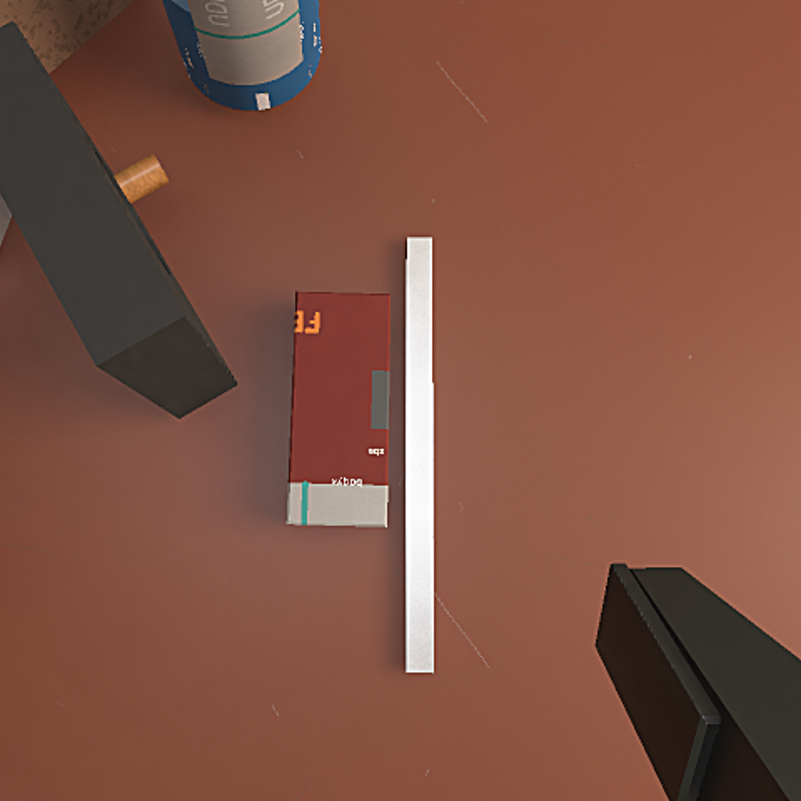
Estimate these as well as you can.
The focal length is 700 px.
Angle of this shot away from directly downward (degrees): 11
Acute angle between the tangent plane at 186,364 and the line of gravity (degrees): 0
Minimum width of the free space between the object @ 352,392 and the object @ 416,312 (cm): 0.6
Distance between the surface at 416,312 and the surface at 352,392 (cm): 4.0
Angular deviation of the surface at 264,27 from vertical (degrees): 0
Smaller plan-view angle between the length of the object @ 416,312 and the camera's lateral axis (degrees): 90
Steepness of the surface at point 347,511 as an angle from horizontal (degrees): 0
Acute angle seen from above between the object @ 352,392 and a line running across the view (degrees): 89
